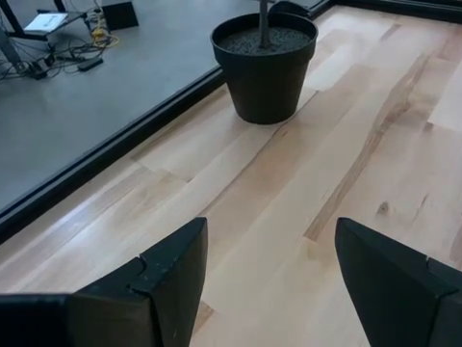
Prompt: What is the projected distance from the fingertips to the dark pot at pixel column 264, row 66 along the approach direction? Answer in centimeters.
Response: 24.2

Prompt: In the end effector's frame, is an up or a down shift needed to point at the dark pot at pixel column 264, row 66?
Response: up

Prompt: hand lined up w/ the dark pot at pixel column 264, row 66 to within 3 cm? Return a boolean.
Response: false

